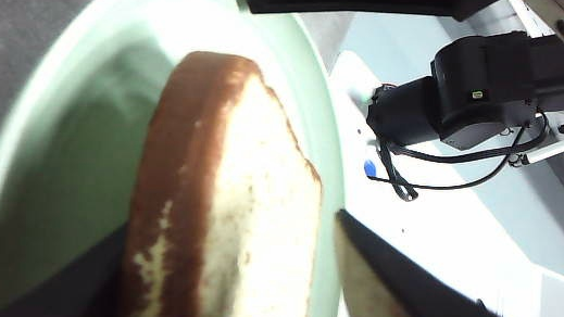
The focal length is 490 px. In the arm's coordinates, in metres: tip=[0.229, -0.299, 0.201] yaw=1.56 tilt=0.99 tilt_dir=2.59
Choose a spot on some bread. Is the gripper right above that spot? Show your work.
Bread: at (224, 214)
Where the gripper would land: (246, 225)
Gap right in the picture ≈ -0.022 m
Gap up in the picture ≈ -0.004 m
Picture right, in the arm's axes = (cos(yaw), sin(yaw)) = (cos(1.56), sin(1.56)) = (0.011, 1.000)
Picture up, in the arm's axes = (-sin(yaw), cos(yaw)) = (-1.000, 0.011)
Move = gap right × picture right + gap up × picture up = -0.022 × (0.011, 1.000) + (-0.004) × (-1.000, 0.011) = (0.004, -0.022) m
New position = tip + move = (0.229, -0.299) + (0.004, -0.022) = (0.233, -0.321) m
Distance to move = √(0.004² + (-0.022)²) = 0.022 m
Lined up (within 0.02 m)? 0.022 ≥ 0.02, so no
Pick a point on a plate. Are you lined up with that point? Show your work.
Plate: at (92, 138)
Where the gripper would land: (246, 225)
Gap right in the picture ≈ -0.031 m
Gap up in the picture ≈ 0.026 m
Picture right, in the arm's axes = (cos(yaw), sin(yaw)) = (cos(1.56), sin(1.56)) = (0.011, 1.000)
Picture up, in the arm's axes = (-sin(yaw), cos(yaw)) = (-1.000, 0.011)
Move = gap right × picture right + gap up × picture up = -0.031 × (0.011, 1.000) + 0.026 × (-1.000, 0.011) = (-0.026, -0.031) m
New position = tip + move = (0.229, -0.299) + (-0.026, -0.031) = (0.203, -0.330) m
Distance to move = √((-0.026)² + (-0.031)²) = 0.040 m
Lined up (within 0.02 m)? 0.040 ≥ 0.02, so no
